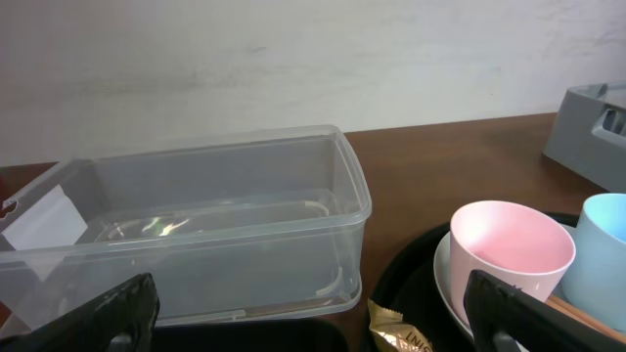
Suppose the robot picks up the gold wrapper, then the pink cup. Which way does its hand move between the picks, left or right? -> Right.
Turn the image upside down: which of the gold wrapper or the pink cup would now appear lower? -> The pink cup.
Would pulling the gold wrapper toward the pink cup mean dragging it to the left in the image? -> No.
